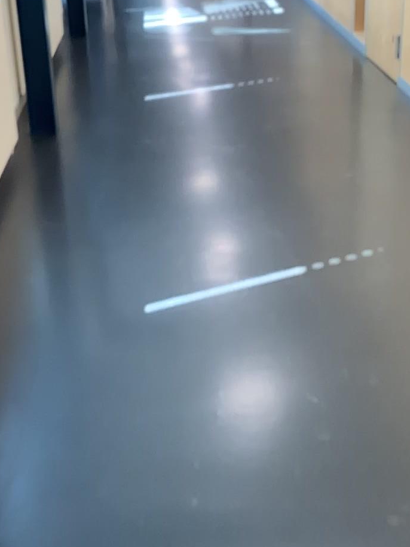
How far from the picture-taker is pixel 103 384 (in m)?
3.03

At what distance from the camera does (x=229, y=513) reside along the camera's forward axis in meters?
2.43

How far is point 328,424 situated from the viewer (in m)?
2.78

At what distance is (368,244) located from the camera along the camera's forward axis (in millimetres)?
4031

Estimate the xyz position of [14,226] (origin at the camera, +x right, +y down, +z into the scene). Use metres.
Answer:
(-0.85, -0.21, 4.30)

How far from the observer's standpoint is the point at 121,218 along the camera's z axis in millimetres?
4401

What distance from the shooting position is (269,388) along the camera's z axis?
2976 mm

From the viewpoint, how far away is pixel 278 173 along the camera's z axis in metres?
4.97

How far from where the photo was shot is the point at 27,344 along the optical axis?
3.28 meters

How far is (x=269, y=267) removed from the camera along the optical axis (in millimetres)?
3830
